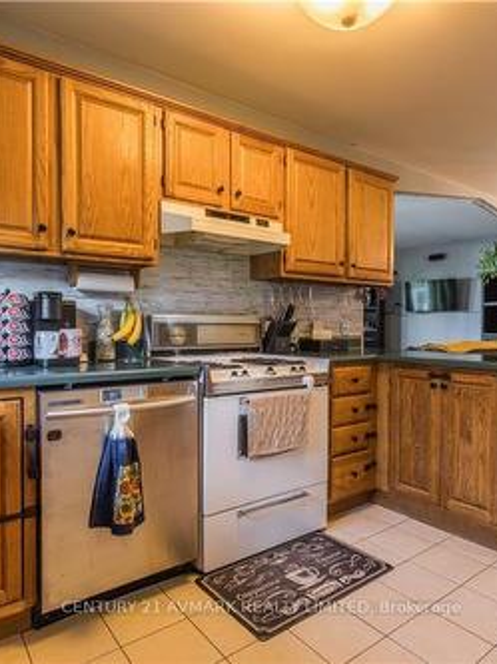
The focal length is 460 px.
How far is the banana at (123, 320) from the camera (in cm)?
231.0
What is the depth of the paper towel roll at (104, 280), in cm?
227.0
